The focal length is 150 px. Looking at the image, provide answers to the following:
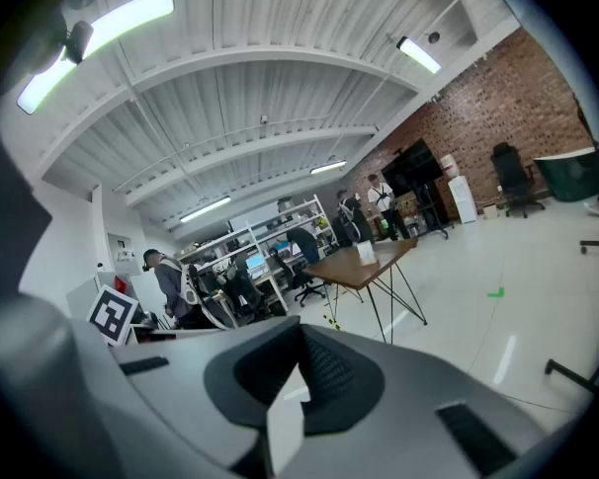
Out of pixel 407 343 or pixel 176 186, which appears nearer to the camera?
pixel 407 343

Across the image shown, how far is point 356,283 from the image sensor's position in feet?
2.376

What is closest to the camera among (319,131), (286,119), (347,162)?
(286,119)

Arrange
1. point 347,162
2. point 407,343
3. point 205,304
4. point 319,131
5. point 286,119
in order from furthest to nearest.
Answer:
point 347,162
point 319,131
point 286,119
point 205,304
point 407,343

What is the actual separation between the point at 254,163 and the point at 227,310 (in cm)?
290.8

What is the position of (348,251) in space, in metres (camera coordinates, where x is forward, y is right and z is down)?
(1.495, 0.504, 0.122)

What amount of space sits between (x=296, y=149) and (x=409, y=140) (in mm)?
2649

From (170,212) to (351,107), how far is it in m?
4.601

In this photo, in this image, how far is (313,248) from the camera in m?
2.569

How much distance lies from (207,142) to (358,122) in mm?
3270

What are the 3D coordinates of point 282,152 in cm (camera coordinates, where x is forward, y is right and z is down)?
(299.1, -37.6, -190.5)

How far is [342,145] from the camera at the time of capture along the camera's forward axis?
3.725 metres

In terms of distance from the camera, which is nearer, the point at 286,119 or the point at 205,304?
the point at 205,304

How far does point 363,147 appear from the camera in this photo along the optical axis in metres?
3.813

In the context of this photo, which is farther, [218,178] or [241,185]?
[241,185]

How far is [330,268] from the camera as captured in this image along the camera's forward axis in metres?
1.227

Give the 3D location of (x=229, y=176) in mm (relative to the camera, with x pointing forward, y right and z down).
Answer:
(2915, -1501, -1369)

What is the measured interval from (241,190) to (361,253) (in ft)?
11.813

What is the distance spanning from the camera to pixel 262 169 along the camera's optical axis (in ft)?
10.813

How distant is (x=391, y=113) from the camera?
2594 millimetres

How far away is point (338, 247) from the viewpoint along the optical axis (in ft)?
11.394

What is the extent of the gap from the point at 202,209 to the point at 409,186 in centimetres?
419.2

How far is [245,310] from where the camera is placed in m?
2.049
